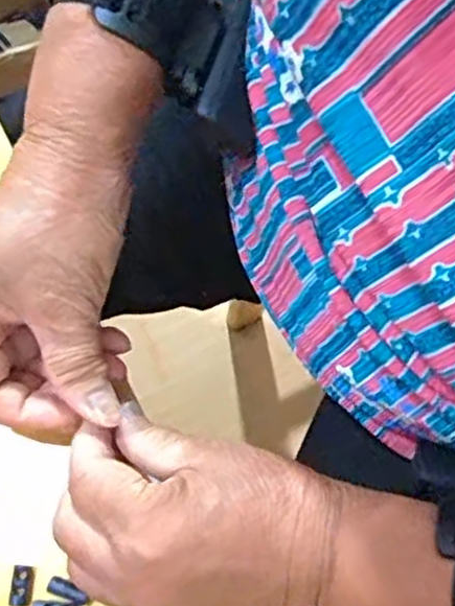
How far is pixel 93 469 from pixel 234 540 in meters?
0.064

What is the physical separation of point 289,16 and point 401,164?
0.057 metres

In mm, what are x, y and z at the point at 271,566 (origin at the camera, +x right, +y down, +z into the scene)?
(17, 103, 272)

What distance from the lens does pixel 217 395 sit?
86.2 centimetres

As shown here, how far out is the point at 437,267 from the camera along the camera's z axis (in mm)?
227

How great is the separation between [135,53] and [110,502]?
0.173 meters

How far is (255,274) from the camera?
0.371m

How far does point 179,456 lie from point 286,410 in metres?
0.546

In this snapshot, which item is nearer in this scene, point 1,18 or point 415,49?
point 415,49

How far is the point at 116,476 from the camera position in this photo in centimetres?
28.3

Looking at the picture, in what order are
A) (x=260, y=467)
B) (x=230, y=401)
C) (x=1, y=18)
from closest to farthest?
(x=260, y=467) < (x=230, y=401) < (x=1, y=18)

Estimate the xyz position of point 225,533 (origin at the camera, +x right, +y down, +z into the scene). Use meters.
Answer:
(-0.001, 0.088, 0.268)

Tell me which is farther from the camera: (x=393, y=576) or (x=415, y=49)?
(x=393, y=576)

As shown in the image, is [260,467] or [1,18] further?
[1,18]

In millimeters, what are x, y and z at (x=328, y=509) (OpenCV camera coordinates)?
(40, 82, 278)

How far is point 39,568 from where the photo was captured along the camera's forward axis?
319 mm

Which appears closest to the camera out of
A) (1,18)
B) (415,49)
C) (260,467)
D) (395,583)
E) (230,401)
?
(415,49)

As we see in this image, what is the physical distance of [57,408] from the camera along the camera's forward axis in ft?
1.035

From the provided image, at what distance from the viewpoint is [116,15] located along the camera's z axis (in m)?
0.292

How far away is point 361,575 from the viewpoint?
268 mm

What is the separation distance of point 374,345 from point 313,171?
0.227 ft

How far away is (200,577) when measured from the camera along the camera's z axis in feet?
0.878

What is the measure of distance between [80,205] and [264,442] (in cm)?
55.9
